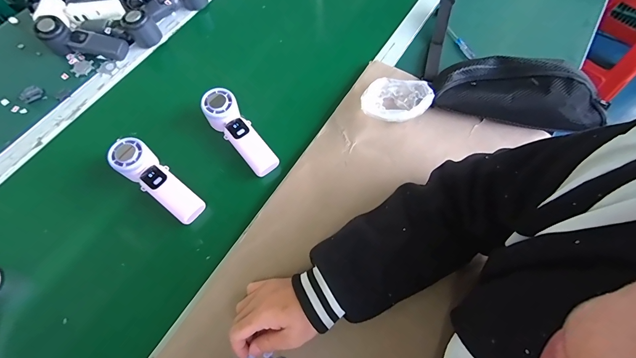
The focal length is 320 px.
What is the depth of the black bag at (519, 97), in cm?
53.5
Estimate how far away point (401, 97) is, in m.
0.525
